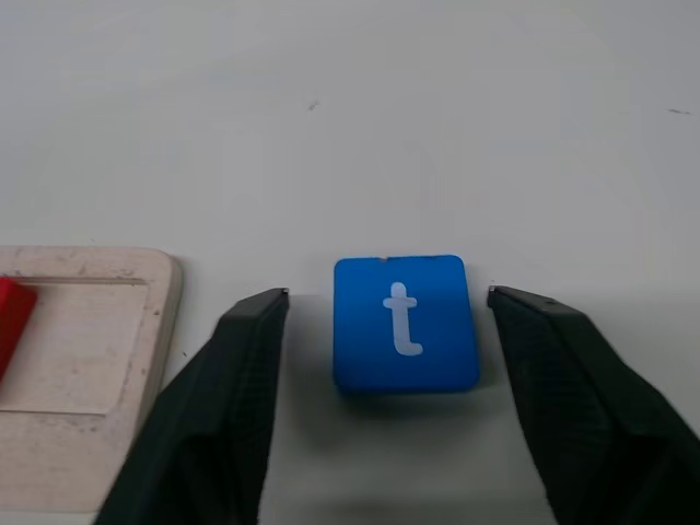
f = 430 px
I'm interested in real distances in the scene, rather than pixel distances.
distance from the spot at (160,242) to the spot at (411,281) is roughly 3 in
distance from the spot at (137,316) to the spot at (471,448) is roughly 4 in
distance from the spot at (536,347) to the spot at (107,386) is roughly 4 in
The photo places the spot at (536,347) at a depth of 3 in.
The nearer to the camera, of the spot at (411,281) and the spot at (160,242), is the spot at (411,281).
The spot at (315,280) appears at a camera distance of 5 in.
